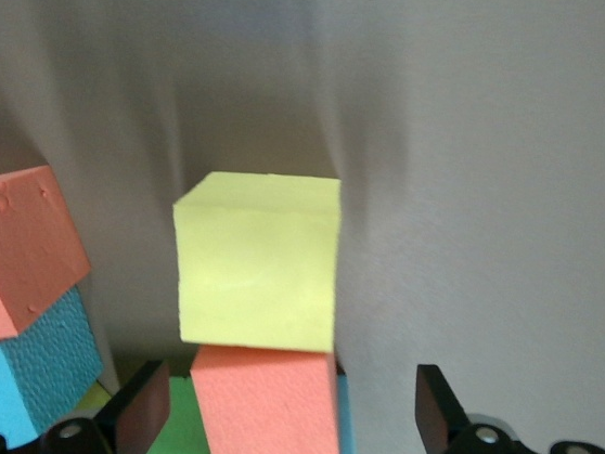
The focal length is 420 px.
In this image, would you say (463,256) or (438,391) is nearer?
(438,391)

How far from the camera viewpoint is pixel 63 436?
0.341 feet

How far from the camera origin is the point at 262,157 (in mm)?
208

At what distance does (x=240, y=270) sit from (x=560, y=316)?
0.184 meters

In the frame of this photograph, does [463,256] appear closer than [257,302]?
No

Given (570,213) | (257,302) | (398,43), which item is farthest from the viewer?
(570,213)

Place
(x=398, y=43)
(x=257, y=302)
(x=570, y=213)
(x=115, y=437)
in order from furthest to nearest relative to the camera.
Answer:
(x=570, y=213)
(x=398, y=43)
(x=257, y=302)
(x=115, y=437)

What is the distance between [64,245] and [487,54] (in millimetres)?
223

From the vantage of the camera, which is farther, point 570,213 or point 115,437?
point 570,213

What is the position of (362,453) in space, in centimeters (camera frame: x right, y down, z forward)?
(3.9, 14.6, 26.8)

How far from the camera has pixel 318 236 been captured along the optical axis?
6.10 inches

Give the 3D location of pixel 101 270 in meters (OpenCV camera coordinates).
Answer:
(-0.110, 0.024, 0.234)

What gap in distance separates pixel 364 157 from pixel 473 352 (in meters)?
0.131

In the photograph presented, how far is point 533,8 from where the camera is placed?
178 mm

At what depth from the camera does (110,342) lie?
250 millimetres

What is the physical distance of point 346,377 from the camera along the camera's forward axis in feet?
0.814

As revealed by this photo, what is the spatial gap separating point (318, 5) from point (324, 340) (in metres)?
0.144

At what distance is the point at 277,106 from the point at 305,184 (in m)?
0.040

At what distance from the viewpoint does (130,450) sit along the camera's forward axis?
122 millimetres

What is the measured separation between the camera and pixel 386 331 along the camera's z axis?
0.777 ft

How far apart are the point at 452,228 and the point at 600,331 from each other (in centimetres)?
10.9

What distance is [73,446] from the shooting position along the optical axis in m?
0.099

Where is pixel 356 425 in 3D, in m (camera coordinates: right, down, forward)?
(0.034, 0.124, 0.261)
